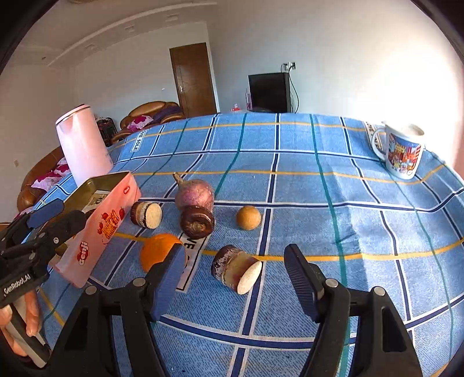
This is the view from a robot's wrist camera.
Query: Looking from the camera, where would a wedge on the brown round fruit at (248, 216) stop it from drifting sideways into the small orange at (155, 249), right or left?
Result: left
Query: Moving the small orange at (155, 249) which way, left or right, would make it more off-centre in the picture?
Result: left
